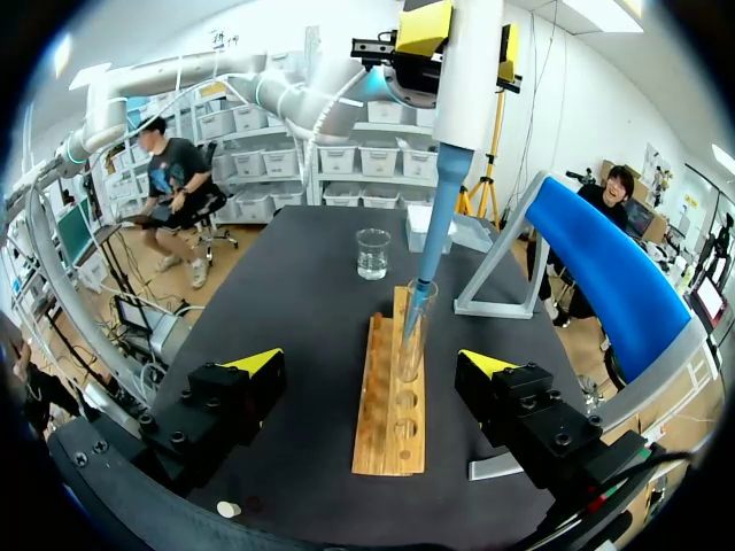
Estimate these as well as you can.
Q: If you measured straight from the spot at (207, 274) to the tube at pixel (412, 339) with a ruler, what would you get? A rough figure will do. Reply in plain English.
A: My estimate is 194 cm.
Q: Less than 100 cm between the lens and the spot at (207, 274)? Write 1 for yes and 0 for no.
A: 0
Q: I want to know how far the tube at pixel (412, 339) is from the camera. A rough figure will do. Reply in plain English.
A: Estimated at 18 cm.
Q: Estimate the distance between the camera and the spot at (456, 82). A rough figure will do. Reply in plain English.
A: It's 7 cm away.
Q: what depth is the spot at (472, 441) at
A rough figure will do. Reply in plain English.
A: The camera is 23 cm from the spot at (472, 441).
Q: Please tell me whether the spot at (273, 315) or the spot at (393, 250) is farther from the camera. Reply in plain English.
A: The spot at (393, 250), by depth.
